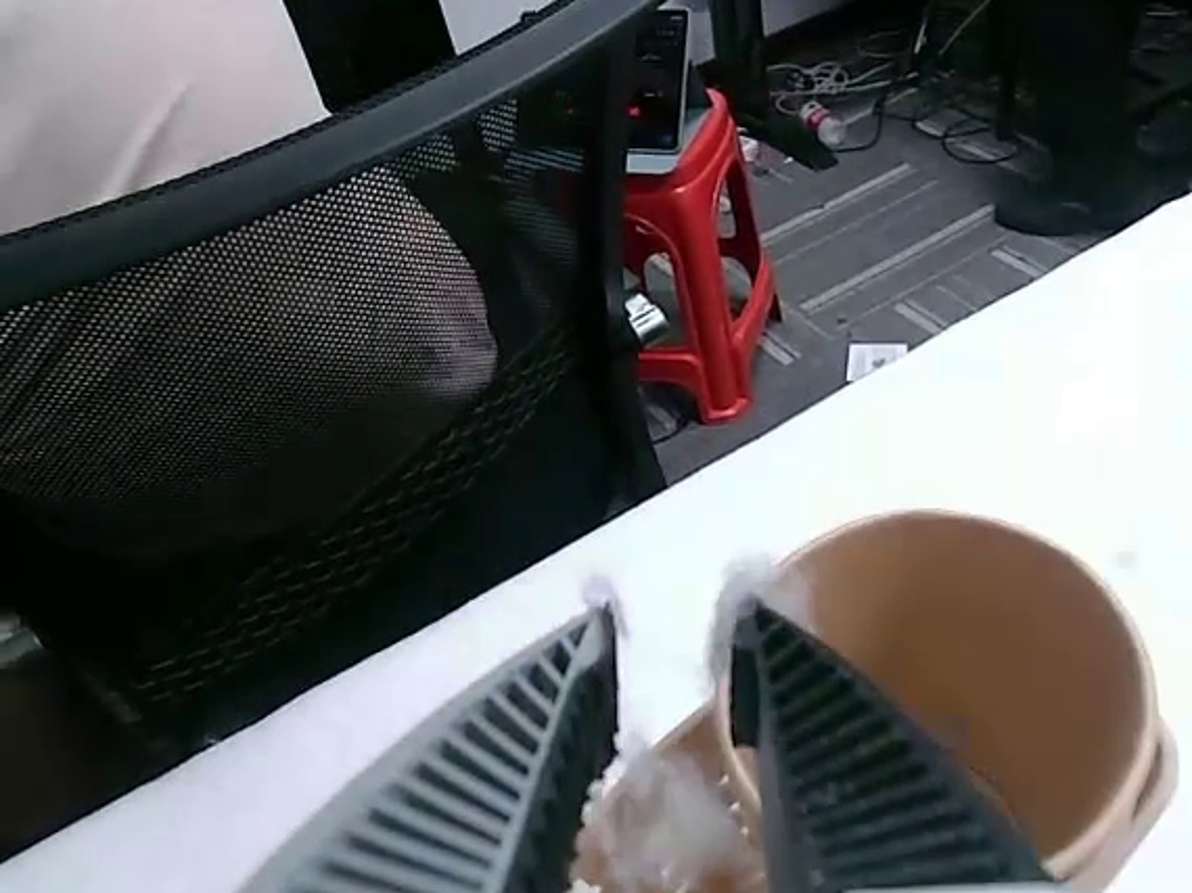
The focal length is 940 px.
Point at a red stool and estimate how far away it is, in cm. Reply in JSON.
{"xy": [672, 212], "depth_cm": 118.6}
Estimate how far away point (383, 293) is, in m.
0.538
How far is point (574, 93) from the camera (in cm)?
51.3
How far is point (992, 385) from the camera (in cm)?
46.9
